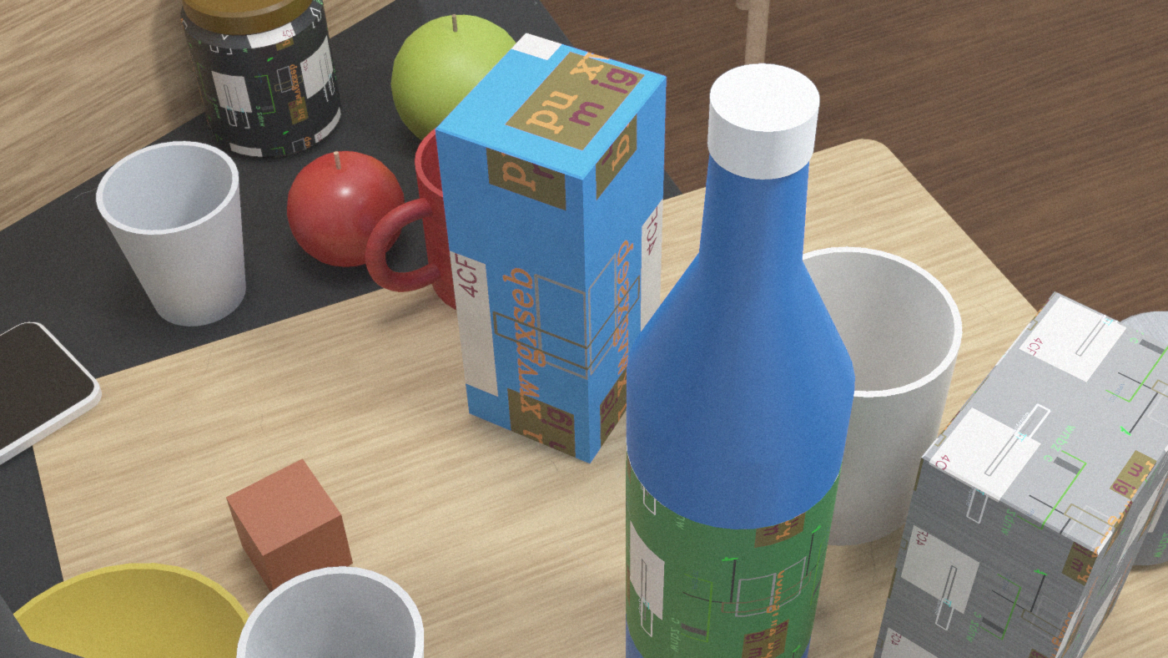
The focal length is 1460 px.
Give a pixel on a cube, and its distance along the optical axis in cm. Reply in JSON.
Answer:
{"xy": [289, 525], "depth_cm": 63.0}

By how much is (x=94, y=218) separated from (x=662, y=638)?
44.6 centimetres

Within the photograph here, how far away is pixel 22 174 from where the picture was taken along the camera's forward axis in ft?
2.662

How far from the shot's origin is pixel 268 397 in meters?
0.729

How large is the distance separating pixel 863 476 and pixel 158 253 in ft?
1.163

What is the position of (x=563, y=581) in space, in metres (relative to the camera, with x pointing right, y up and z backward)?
(-0.009, -0.113, -0.652)

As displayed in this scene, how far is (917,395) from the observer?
0.593 metres

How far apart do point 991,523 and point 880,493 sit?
144 mm

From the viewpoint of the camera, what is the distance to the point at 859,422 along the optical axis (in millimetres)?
598

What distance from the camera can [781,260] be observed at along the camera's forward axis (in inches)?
16.93

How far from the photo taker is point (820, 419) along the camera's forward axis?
46.4 centimetres

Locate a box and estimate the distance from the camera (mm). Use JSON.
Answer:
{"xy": [554, 237], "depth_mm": 597}

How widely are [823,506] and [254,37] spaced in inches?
17.70

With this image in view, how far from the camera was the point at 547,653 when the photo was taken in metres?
0.627

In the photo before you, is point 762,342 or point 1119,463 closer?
point 762,342

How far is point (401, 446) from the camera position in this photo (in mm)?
706

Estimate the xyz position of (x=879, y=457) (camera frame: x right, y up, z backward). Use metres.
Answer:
(0.125, -0.054, -0.616)

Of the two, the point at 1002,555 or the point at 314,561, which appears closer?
the point at 1002,555

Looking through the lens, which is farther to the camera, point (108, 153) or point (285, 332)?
point (108, 153)
